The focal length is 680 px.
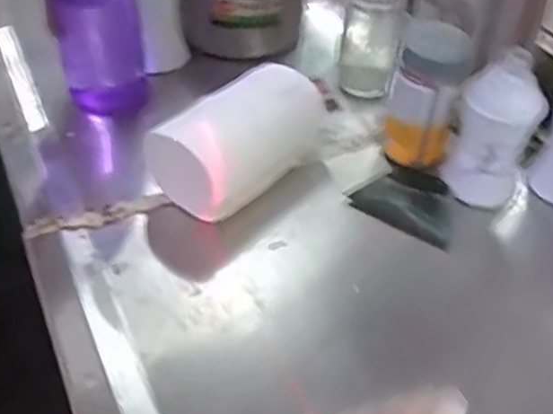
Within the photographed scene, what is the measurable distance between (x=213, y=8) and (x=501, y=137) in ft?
0.94

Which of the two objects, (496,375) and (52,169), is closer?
(496,375)

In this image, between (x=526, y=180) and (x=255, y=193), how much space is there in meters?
0.22

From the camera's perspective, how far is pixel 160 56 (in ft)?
2.17

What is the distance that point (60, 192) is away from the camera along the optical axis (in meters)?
0.66

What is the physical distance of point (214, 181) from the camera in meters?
0.49

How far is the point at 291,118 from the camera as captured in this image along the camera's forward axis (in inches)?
20.62

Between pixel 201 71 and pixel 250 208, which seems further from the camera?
pixel 201 71

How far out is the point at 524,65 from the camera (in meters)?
0.46

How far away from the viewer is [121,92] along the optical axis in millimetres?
605

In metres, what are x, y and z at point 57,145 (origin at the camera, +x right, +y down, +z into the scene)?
(-0.199, -0.057, 0.623)

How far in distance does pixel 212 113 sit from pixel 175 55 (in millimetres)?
192

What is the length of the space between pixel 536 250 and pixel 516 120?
0.12m

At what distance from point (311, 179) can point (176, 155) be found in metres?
0.12

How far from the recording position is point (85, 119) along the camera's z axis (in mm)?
590

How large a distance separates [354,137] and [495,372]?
22.6 cm

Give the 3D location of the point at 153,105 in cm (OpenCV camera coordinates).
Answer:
(-11.2, -9.2, 61.5)

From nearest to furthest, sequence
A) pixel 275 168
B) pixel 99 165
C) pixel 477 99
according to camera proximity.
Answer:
1. pixel 477 99
2. pixel 275 168
3. pixel 99 165

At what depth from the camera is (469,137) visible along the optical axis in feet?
1.64

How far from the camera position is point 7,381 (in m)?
1.05

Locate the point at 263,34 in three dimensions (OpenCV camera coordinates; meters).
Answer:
(-0.013, -0.175, 0.688)

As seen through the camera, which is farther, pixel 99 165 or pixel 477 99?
pixel 99 165

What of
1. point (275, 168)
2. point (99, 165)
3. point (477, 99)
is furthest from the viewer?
point (99, 165)
